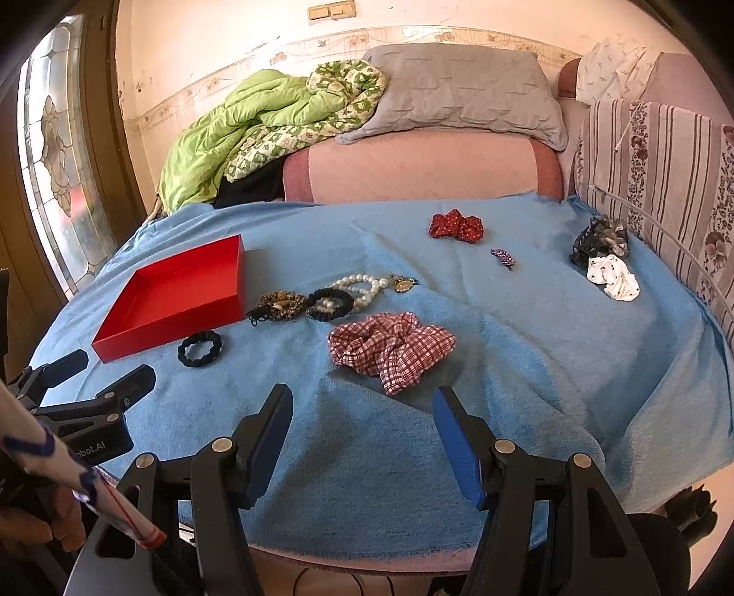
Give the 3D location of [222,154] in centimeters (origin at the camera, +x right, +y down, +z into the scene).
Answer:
(-44.1, -51.1, 70.4)

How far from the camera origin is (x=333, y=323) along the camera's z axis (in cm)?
29.3

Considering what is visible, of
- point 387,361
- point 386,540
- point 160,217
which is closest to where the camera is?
point 386,540

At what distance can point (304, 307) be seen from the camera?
0.31 meters

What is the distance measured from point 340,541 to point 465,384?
0.15 meters

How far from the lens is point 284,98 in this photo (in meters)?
0.63

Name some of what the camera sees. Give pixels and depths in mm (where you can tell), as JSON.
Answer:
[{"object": "red-checked scrunchie", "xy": [390, 349], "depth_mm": 212}, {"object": "sofa", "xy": [413, 170], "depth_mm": 656}, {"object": "red dotted scrunchie", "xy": [457, 227], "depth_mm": 418}, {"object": "dark clip", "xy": [599, 241], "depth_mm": 335}, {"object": "white scrunchie", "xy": [613, 278]}, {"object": "green quilt", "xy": [257, 124], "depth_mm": 707}]

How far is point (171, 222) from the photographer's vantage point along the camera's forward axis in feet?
2.30

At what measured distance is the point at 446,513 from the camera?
0.14 metres

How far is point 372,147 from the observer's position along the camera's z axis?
25.65 inches

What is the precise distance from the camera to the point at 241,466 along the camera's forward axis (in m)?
0.07

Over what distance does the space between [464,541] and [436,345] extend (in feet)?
0.46

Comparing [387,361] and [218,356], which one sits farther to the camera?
[218,356]

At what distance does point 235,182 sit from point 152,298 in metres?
0.54

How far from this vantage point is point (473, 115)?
1.873ft

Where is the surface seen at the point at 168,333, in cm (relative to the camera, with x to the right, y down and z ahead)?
(-23.9, 2.1, 28.9)

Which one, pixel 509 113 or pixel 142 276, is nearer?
pixel 142 276

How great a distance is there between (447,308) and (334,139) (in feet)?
2.09
